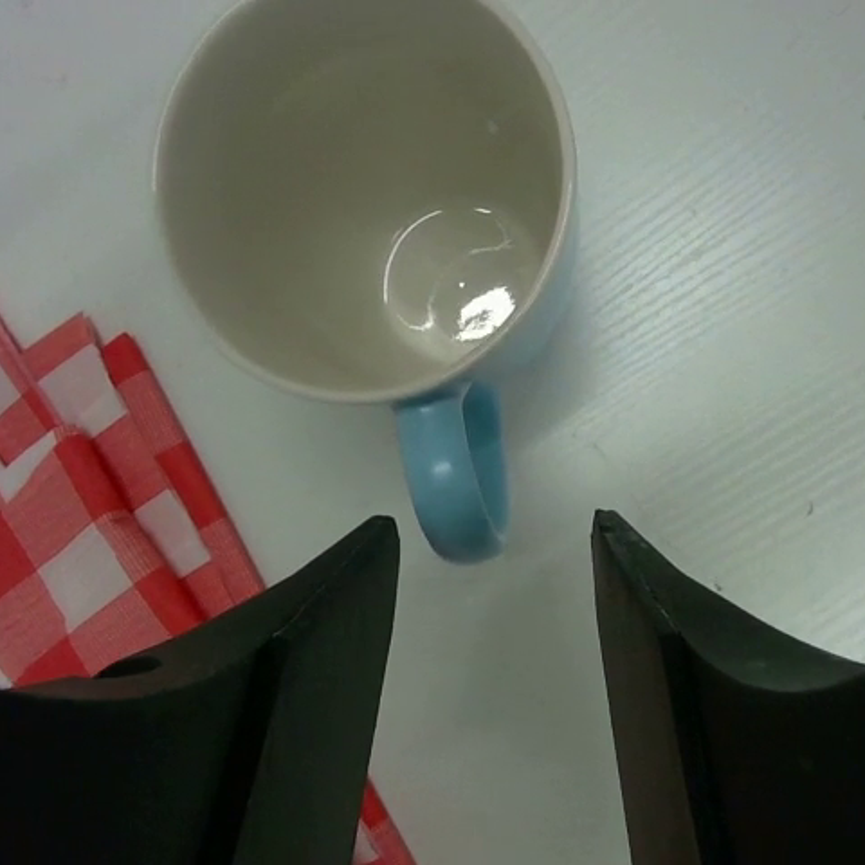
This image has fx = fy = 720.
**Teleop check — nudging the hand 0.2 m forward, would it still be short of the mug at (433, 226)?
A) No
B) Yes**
A) No

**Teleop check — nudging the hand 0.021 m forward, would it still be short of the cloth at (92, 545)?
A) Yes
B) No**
A) Yes

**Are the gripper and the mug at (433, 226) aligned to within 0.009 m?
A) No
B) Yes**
A) No

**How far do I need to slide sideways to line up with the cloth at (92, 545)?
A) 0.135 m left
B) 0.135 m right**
A) 0.135 m left

